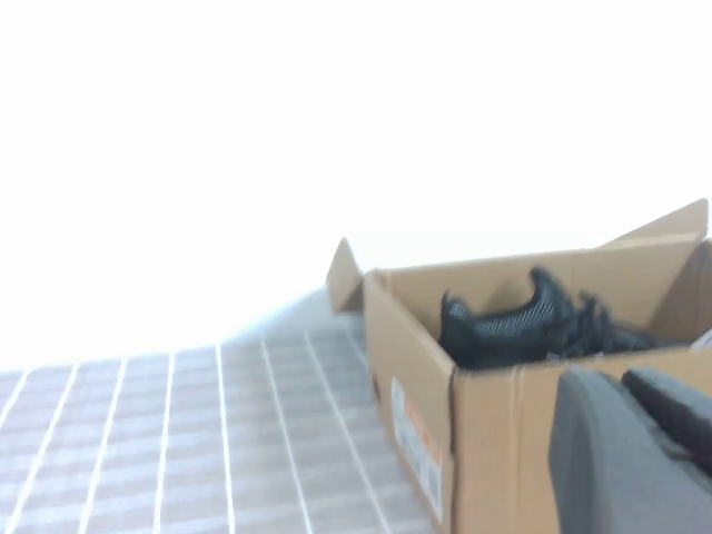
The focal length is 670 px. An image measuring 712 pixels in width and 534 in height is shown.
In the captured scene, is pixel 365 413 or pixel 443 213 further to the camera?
pixel 443 213

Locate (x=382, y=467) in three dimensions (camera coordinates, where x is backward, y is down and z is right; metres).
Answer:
(-0.498, 0.137, 0.022)

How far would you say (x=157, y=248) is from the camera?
2.289ft

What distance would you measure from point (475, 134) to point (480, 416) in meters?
0.448

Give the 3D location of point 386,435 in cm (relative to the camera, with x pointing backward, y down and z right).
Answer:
(-54.3, 12.4, 2.7)

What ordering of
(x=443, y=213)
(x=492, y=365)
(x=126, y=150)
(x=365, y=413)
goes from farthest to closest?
1. (x=443, y=213)
2. (x=126, y=150)
3. (x=365, y=413)
4. (x=492, y=365)

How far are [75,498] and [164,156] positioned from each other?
333 millimetres

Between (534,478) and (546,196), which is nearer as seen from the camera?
(534,478)

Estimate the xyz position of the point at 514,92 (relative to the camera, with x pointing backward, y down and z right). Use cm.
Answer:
(-73.5, -20.5, 17.5)

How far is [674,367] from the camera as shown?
0.387m

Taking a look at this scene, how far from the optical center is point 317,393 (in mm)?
627

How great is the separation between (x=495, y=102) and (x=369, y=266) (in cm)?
29.2

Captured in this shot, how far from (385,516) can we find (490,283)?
21.8 cm

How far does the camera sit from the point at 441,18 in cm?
69.1

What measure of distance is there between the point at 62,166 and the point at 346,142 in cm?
27.8

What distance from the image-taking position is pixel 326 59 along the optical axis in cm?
67.5

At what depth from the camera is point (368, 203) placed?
73.4 centimetres

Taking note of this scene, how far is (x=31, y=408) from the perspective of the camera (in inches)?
24.90

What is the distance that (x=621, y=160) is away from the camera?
31.26 inches

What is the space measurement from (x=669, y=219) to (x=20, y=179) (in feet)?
2.018

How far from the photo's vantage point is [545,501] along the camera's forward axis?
1.295 feet

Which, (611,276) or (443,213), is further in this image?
(443,213)

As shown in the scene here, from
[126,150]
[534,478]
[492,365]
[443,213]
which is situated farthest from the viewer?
[443,213]
